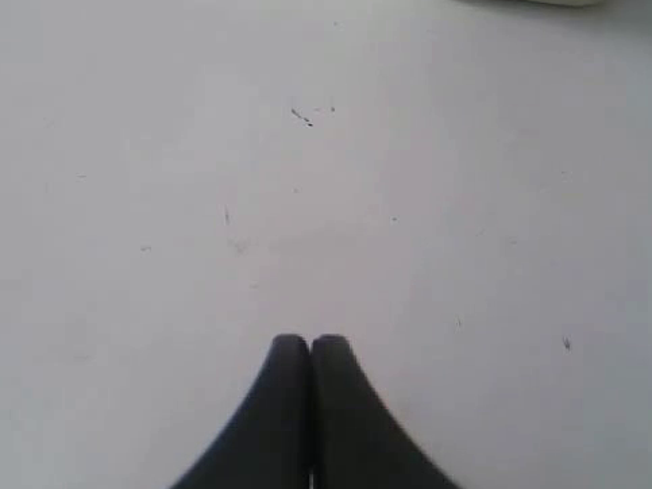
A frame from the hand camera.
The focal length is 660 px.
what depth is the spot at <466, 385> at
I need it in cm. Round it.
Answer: About 25 cm.
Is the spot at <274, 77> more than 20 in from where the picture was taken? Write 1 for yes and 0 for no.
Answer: 0
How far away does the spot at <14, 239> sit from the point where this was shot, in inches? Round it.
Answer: The spot at <14, 239> sits about 10 in away.
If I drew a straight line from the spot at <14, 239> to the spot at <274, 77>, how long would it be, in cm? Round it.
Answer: Estimated: 15 cm.
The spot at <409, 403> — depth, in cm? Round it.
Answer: It's 24 cm away.
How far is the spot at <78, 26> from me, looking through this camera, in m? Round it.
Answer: About 0.33 m.
